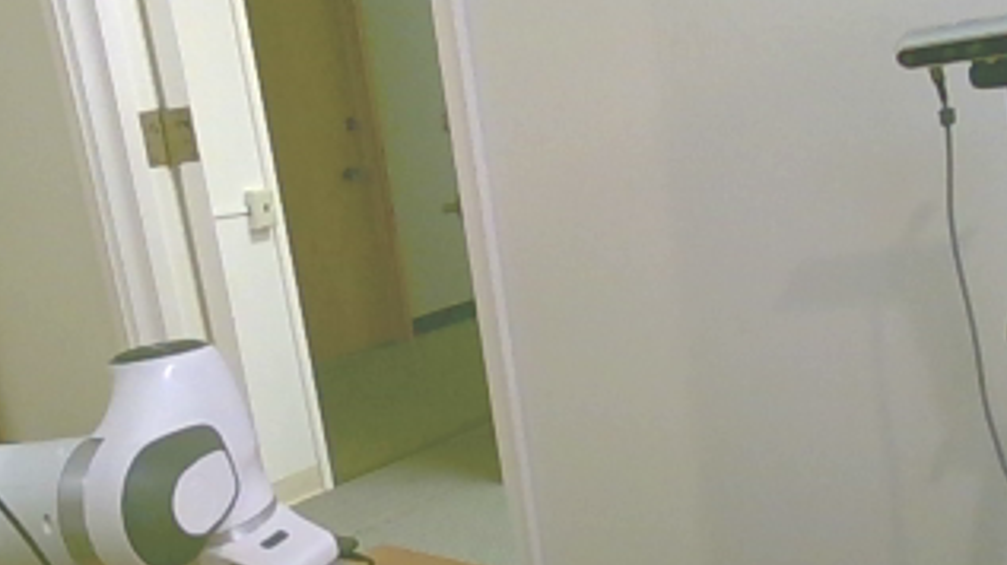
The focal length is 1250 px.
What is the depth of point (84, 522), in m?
0.764
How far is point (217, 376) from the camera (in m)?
0.853
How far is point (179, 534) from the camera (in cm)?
77.8
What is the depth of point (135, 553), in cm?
76.6
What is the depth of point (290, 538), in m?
0.882
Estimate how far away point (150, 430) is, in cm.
79.3
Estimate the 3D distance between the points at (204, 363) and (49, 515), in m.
0.142
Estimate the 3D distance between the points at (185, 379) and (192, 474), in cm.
7.5
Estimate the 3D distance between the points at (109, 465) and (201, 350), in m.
0.113
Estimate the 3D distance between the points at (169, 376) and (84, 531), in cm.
11.8
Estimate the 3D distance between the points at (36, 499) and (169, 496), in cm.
8.4
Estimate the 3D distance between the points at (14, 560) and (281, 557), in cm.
16.9
